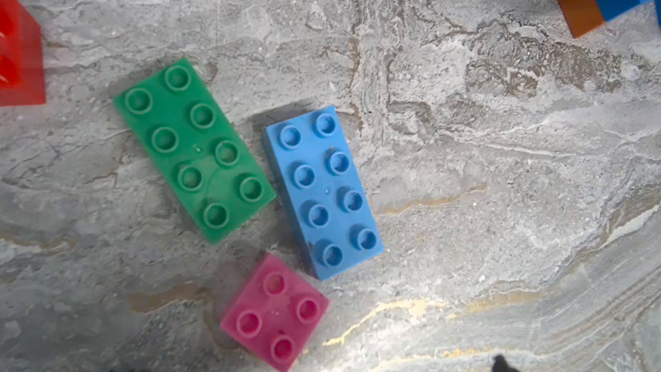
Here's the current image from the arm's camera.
The pink square brick at pixel (274, 313) measures 32 mm across.
The pink square brick at pixel (274, 313) lies at a distance from the light blue long brick at pixel (324, 191) of about 50 mm.
The range from the camera to the green long brick at pixel (196, 151) is 137 mm.
